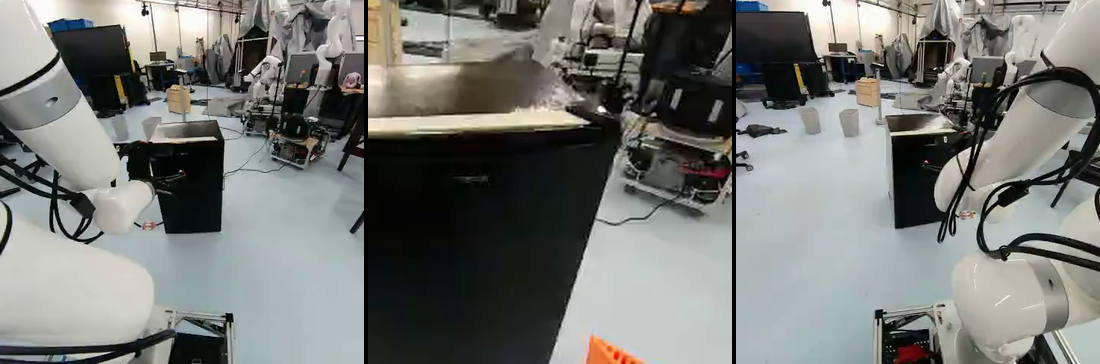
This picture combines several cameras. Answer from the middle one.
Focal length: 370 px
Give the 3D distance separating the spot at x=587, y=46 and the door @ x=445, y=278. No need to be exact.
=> 244 centimeters.
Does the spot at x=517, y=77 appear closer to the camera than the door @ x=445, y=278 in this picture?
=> No.
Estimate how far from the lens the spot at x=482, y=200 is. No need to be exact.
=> 58 centimeters.
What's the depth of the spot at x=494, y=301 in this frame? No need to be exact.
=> 70 centimeters.
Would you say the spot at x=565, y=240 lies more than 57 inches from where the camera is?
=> No.
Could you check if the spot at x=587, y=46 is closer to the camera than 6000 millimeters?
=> Yes.
